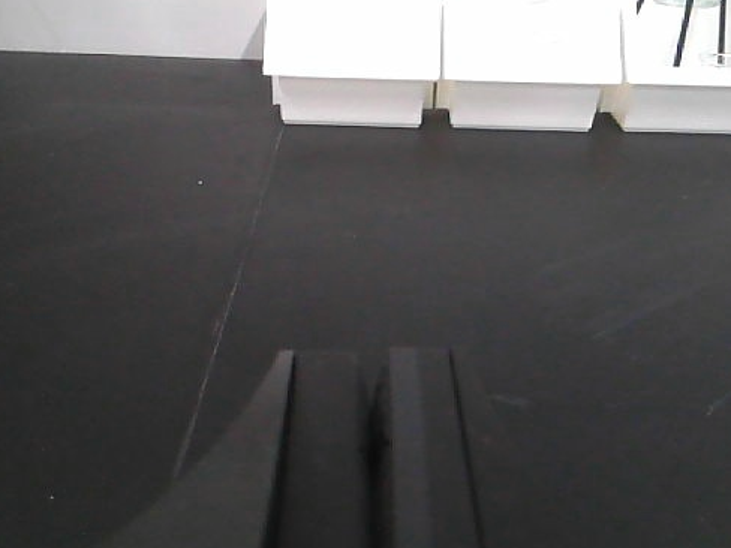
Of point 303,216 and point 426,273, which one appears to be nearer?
point 426,273

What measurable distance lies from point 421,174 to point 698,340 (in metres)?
0.249

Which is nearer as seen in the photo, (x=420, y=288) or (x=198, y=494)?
(x=198, y=494)

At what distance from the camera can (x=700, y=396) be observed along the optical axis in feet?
1.220

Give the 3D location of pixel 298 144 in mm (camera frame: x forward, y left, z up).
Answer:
(629, 57, 110)

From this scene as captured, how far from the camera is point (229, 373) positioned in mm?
376

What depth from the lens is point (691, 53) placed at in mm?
686

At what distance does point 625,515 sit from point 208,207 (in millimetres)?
338

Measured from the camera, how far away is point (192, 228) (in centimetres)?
50.0

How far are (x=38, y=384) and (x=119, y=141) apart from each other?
30.6cm

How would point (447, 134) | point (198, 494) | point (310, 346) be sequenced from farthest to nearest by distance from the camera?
point (447, 134), point (310, 346), point (198, 494)

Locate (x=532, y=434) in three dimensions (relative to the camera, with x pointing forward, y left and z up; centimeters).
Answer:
(34.6, -7.6, -7.3)

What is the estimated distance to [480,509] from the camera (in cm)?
8.3

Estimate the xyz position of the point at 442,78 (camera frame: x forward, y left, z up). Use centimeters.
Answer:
(62.7, -6.6, 16.8)

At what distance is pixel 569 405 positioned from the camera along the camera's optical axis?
0.364 m

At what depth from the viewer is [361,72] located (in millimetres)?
625

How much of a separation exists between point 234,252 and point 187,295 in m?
0.054

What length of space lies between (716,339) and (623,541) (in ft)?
0.524

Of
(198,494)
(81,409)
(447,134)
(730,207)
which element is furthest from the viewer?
(447,134)

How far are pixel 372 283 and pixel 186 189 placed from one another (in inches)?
7.25

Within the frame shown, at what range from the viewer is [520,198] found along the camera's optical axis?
1.809 feet

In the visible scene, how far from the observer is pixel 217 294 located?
1.427 feet

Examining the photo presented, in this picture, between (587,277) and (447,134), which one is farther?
(447,134)
